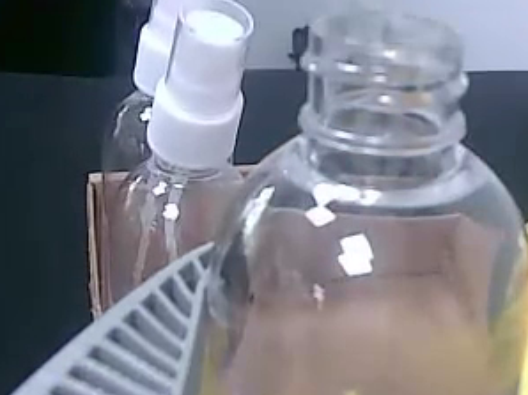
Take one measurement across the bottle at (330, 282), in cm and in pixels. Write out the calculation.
Real span ≈ 4.2 cm
Edge pixels: (209, 282), (527, 282)
Span in the image = 527 - 209 = 318 px
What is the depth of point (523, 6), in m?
1.23
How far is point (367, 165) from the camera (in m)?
0.10
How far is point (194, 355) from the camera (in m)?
0.10
